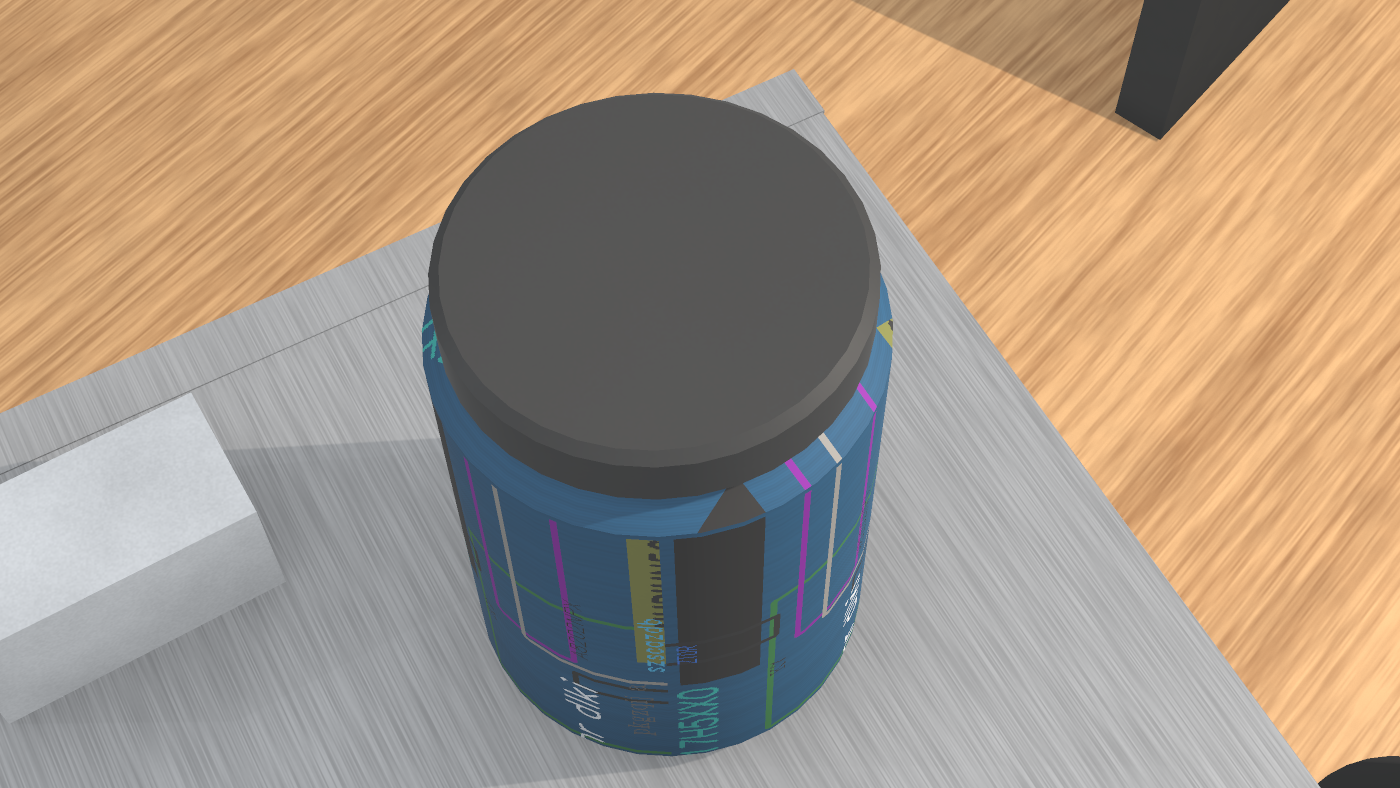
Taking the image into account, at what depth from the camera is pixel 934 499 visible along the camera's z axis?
1.532 feet

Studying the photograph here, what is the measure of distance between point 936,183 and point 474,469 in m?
1.455

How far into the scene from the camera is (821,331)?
339 mm

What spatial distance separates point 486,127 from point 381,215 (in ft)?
0.422

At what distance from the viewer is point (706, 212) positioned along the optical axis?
0.352m

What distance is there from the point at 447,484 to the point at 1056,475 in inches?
5.55

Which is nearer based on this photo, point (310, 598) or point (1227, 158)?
point (310, 598)

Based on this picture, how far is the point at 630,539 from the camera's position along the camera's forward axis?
344 millimetres

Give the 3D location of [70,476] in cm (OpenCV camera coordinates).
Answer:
(-13.4, 1.8, 43.4)

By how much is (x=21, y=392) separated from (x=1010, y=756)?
4.548 feet

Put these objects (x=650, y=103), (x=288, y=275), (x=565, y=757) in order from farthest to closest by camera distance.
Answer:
(x=288, y=275) > (x=565, y=757) > (x=650, y=103)

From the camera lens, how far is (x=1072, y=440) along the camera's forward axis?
163.7 cm

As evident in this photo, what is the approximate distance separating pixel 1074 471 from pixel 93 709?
0.226m

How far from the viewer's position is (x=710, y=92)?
1826 mm

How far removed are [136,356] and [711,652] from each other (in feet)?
0.595

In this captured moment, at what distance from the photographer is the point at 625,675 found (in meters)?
0.394

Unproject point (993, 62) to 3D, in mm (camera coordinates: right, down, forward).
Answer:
(266, -300, 1841)

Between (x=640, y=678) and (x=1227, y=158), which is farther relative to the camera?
(x=1227, y=158)

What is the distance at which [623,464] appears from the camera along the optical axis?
0.329 m

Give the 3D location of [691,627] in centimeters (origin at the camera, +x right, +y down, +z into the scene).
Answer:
(-0.2, 4.3, 37.5)

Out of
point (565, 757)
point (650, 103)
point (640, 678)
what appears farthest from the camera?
point (565, 757)

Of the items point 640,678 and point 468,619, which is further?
point 468,619

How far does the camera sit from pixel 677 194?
354 millimetres
